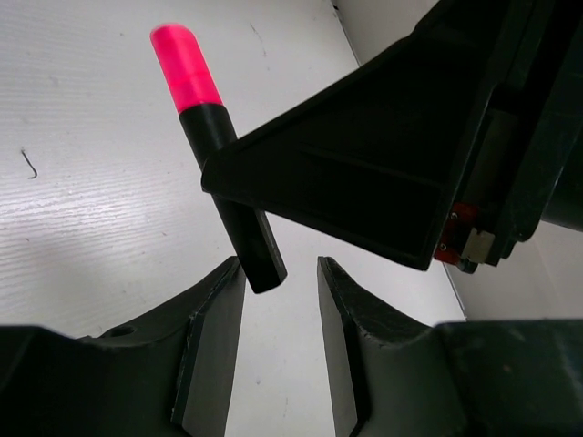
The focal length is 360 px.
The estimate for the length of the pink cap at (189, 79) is 0.031 m.
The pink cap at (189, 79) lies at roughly 0.129 m from the camera.
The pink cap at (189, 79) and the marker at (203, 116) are 0.015 m apart.
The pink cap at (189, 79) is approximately 0.016 m in width.
